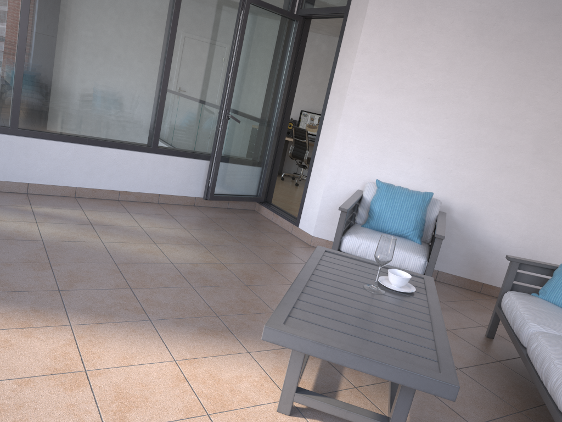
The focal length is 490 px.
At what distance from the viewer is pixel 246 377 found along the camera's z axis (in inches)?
90.1

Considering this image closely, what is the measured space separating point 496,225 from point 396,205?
1.01 meters

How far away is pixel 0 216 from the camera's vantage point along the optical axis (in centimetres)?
364

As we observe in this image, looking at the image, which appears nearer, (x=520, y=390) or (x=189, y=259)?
(x=520, y=390)

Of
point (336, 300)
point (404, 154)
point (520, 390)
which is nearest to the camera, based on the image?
point (336, 300)

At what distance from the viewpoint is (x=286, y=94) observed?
531cm

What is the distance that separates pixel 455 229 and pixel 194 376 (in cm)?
297

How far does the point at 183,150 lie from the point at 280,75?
1291 mm

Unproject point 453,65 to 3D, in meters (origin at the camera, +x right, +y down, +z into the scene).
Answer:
(1.47, -1.23, 4.14)

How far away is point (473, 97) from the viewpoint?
4.14 meters

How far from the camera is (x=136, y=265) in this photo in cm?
330

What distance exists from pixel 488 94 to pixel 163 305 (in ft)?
10.3

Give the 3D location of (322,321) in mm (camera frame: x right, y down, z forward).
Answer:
(168, 443, 1949)

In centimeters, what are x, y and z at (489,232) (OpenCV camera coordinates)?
(184, 19, 430)

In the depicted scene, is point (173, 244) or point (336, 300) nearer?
point (336, 300)

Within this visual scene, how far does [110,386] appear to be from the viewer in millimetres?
2015

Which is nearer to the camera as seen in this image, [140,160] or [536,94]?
[536,94]

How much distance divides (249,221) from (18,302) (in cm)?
282

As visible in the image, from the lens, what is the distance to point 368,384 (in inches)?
97.0

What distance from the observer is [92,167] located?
4555 mm

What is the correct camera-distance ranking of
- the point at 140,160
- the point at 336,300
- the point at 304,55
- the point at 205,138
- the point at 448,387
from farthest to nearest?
the point at 304,55 → the point at 205,138 → the point at 140,160 → the point at 336,300 → the point at 448,387

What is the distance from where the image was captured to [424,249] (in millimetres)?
3841

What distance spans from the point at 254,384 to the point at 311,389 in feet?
0.90
